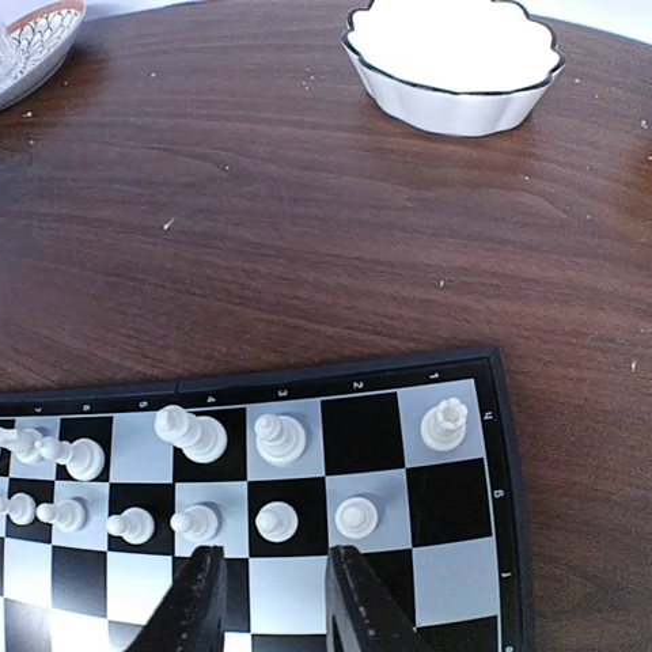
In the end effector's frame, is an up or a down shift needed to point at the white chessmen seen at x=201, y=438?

Move down.

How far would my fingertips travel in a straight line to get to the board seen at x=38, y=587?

0.154 m away.

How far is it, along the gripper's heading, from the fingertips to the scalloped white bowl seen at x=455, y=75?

0.251 m in the pointing direction.

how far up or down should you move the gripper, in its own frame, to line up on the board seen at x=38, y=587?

Shift 0.097 m down.

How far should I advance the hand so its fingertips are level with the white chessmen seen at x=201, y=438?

Roughly 0.082 m.

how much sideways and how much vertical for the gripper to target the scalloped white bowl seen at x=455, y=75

0.127 m right and 0.135 m up, roughly.

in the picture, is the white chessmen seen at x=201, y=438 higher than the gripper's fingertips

Yes.

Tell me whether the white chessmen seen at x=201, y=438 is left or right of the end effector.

Confirmed: left.

